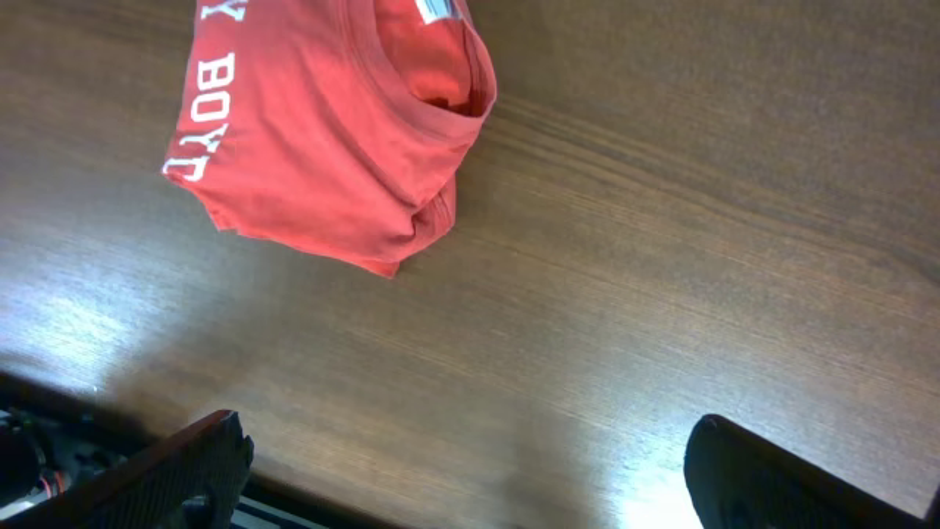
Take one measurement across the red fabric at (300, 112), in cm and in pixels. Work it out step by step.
Actual size ≈ 20.6 cm
Opposite edges: (185, 89), (469, 147)
Size in the image = √((469 - 185)² + (147 - 89)²) = 290 px
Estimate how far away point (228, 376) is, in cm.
39.4
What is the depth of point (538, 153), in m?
0.35
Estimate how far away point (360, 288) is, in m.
0.38
